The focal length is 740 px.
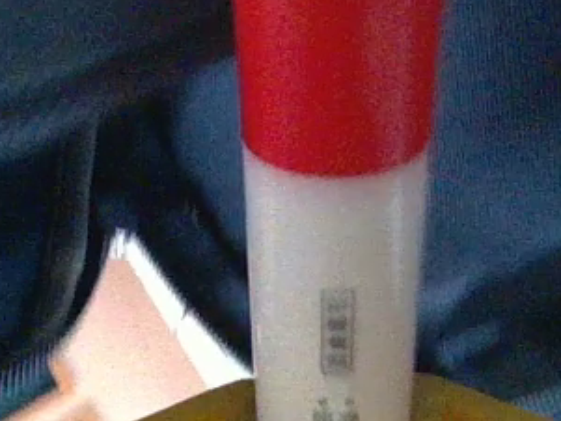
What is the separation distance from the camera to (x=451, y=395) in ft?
0.277

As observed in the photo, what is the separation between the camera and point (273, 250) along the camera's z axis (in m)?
0.066

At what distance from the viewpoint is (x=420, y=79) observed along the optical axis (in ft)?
0.194

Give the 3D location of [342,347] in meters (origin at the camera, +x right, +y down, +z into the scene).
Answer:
(0.006, 0.012, 0.067)

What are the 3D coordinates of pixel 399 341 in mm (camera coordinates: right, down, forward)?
(11, 12, 71)

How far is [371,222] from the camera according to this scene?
0.205ft

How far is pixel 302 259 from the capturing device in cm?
6.4

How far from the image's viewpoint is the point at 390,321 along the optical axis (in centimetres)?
6.9

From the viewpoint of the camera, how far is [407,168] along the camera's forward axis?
2.45 inches

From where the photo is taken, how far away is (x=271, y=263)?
0.067 m

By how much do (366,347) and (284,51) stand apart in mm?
29

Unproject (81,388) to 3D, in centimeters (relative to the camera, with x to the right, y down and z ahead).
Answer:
(-20.1, 17.9, 77.0)

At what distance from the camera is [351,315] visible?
0.218 feet
